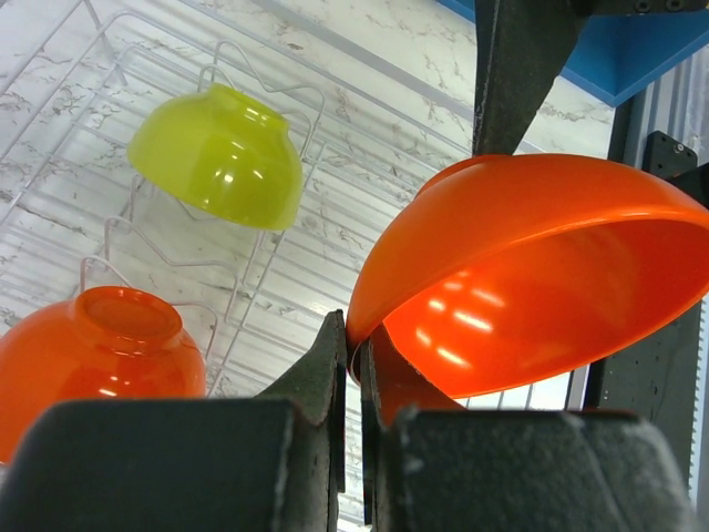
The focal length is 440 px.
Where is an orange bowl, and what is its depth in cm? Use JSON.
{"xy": [525, 266], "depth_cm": 17.5}
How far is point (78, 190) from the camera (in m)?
0.321
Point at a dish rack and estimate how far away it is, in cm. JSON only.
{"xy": [84, 222], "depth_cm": 31.7}
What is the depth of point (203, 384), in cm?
24.7
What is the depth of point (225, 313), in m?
0.331
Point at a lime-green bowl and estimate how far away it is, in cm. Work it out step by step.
Location: (215, 149)
Edges: (150, 116), (301, 191)
Apparent span = sqrt((301 - 150)^2 + (191 - 116)^2) = 169 px
True span ≈ 9.8 cm
Distance from the camera = focal length * true span / apparent span = 440 * 9.8 / 169 = 25.5 cm
